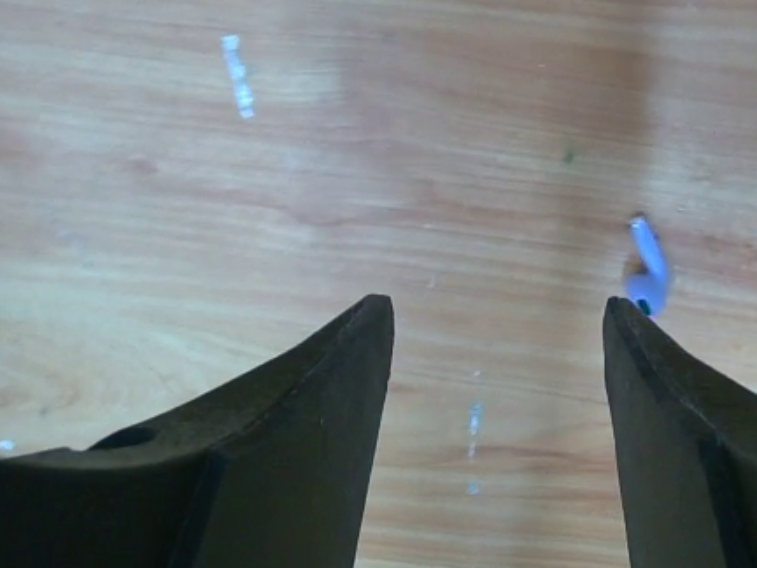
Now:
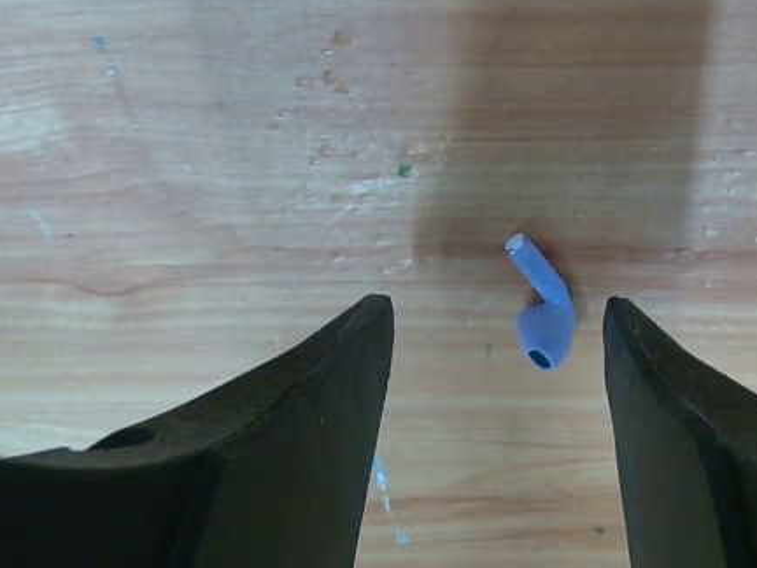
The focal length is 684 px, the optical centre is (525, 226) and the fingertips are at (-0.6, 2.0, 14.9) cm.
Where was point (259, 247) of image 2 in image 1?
[445, 201]
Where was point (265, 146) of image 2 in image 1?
[475, 124]
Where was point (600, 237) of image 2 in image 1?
[694, 228]
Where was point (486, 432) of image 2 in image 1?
[571, 387]
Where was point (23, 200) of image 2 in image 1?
[284, 140]
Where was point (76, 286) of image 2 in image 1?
[294, 214]
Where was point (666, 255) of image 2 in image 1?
[739, 248]
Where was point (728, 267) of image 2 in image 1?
out of view
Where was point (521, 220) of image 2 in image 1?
[642, 206]
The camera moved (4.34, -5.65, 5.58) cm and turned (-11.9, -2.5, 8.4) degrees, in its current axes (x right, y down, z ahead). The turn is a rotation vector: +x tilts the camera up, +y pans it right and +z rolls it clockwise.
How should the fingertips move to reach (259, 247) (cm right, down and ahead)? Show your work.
Match in image 1: (445, 201)
Lens distortion: small
Corrected for the turn = (445, 201) rotated by (11.9, 2.5, -8.4) degrees = (460, 67)
Disparity in x = 460 - 259 = 201 px
Pixels from centre = 460 - 525 = -65 px
Depth = (focal length * move right - pixels from centre * move ahead) / disparity = (684 * 4.34 - (-65) * 5.58) / 201 = (2968.56 - (-362.7)) / 201 = 3331.26 / 201 = 16.6 cm
Right of the camera = (x - centre x) * depth / focal length = (259 - 525) * 16.6 / 684 = -6.5 cm
Down from the camera = (y - centre y) * depth / focal length = (247 - 226) * 16.6 / 684 = 0.5 cm
From the fingertips = (right, down, depth) - fingertips = (-6.5, 0.5, 16.6) - (-0.6, 2.0, 14.9) = (-5.9, -1.5, 1.7) cm
Between the fingers? no
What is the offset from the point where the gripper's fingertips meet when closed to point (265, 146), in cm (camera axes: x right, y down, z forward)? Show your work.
Match in image 1: (475, 124)
Lens distortion: small
Corrected for the turn = (475, 124) rotated by (11.9, 2.5, -8.4) degrees = (477, -20)
Disparity in x = 477 - 265 = 212 px
Pixels from centre = 477 - 525 = -48 px
Depth = (focal length * move right - pixels from centre * move ahead) / disparity = (684 * 4.34 - (-48) * 5.58) / 212 = (2968.56 - (-267.84)) / 212 = 3236.4 / 212 = 15.3 cm
Right of the camera = (x - centre x) * depth / focal length = (265 - 525) * 15.3 / 684 = -5.8 cm
Down from the camera = (y - centre y) * depth / focal length = (146 - 226) * 15.3 / 684 = -1.8 cm
From the fingertips = (right, down, depth) - fingertips = (-5.8, -1.8, 15.3) - (-0.6, 2.0, 14.9) = (-5.2, -3.8, 0.4) cm
Between the fingers? no
